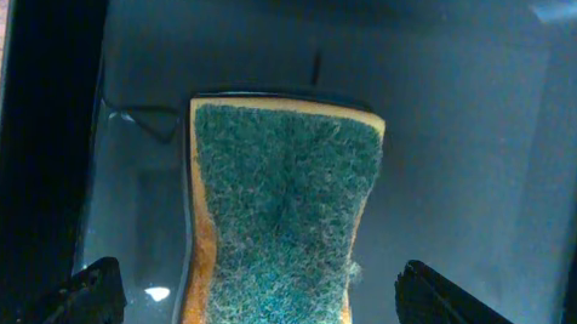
Quick one: depth of pixel column 515, row 141? Roughly is fine. Tell me briefly.
The camera is 142 mm from pixel column 515, row 141.

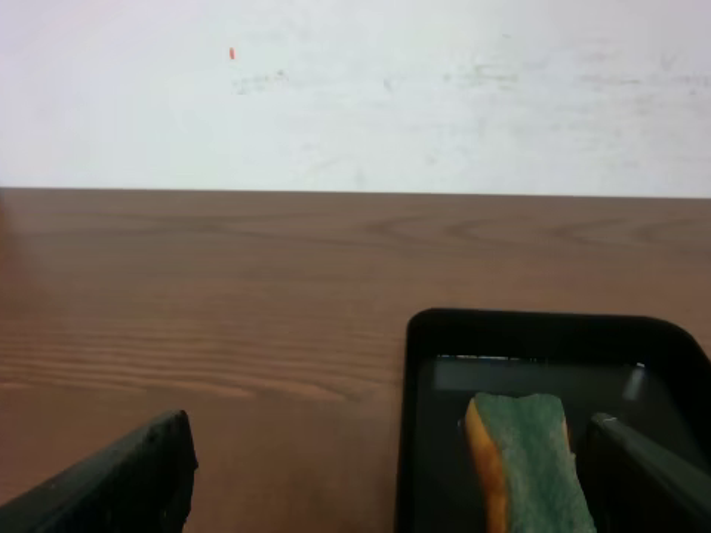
Quick one: depth of pixel column 251, row 187? Roughly is fine. Tell me briefly.
The camera is 613 mm from pixel column 251, row 187.

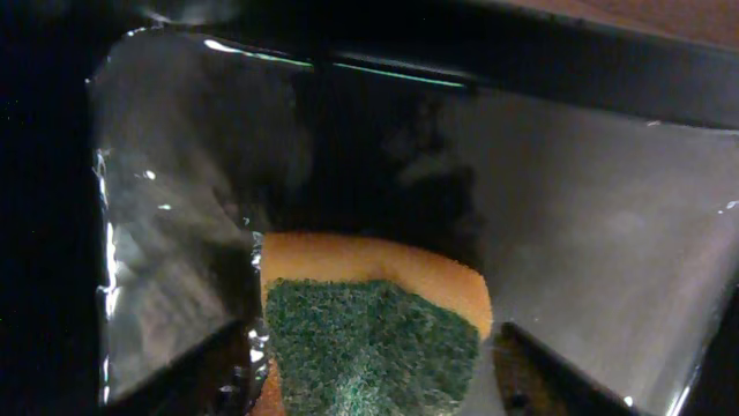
Quick one: depth of pixel column 687, row 169? Roughly is fine. Tell me briefly.
The camera is 102 mm from pixel column 687, row 169.

